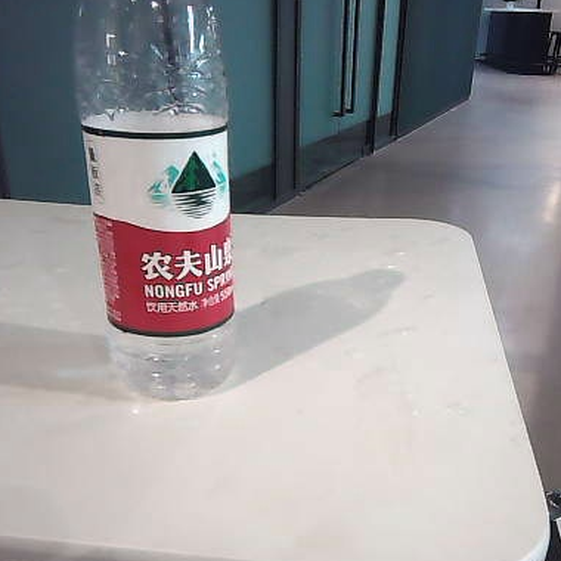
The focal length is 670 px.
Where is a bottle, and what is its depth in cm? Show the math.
Location: (148, 62)
Opposite edges: (91, 197), (227, 192)
Size in the image = √((227 − 91)² + (197 − 192)²) = 136 px
Actual size ≈ 5.7 cm
Distance = focal length × actual size ÷ size in the image = 670 × 5.7 ÷ 136 = 28.1 cm
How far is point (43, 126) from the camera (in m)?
1.948
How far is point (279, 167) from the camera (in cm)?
346.0
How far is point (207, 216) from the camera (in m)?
0.293
